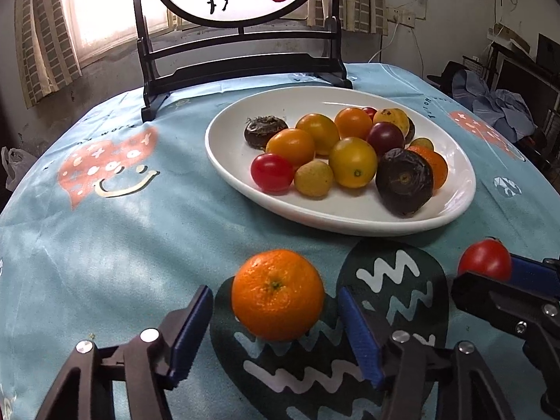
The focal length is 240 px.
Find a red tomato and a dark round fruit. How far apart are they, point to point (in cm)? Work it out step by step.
Red tomato: at (271, 171), depth ≈ 16.3 cm
Dark round fruit: at (404, 180), depth ≈ 14.8 cm
Gap across the image ≈ 9.3 cm
Depth gap = 16.3 - 14.8 = 1.5 cm
Distance = √(gap across the image² + depth gap²) = √(9.3² + 1.5²) = 9.4 cm
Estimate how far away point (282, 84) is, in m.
0.373
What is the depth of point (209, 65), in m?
0.346
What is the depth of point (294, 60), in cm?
36.6
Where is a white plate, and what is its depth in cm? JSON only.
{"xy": [338, 217], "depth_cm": 12.2}
